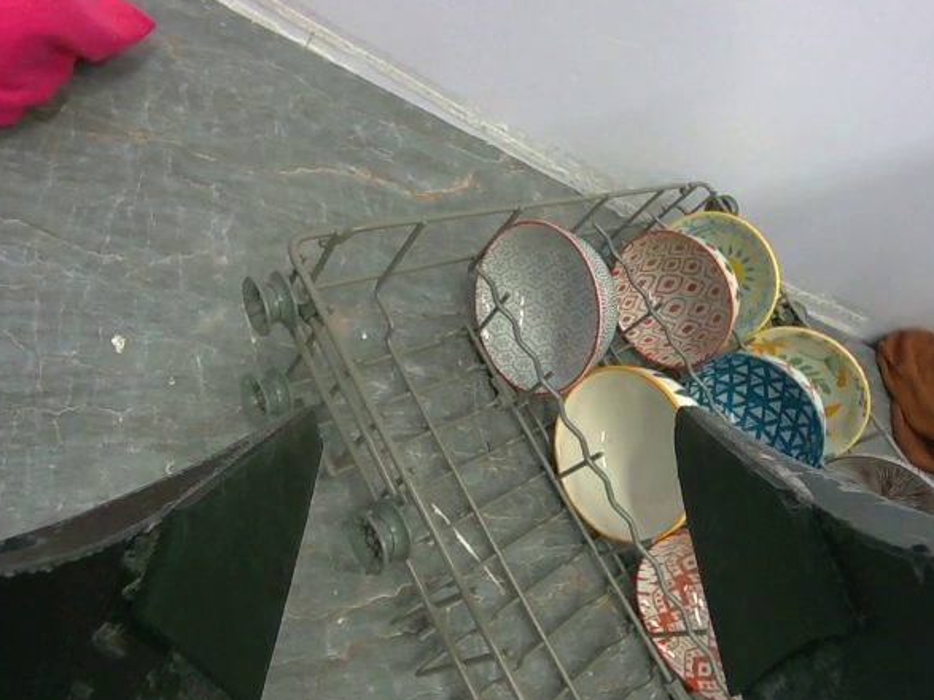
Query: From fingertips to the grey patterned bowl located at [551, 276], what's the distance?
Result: Roughly 284 mm.
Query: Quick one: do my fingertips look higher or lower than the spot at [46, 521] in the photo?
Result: Higher.
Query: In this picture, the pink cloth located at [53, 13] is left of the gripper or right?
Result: Left.
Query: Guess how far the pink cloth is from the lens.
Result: Roughly 346 mm.
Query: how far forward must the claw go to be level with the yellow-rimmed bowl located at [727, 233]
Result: Roughly 330 mm.
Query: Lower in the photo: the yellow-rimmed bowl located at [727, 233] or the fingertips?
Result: The fingertips.
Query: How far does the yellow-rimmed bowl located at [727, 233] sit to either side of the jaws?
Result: 199 mm to the right.
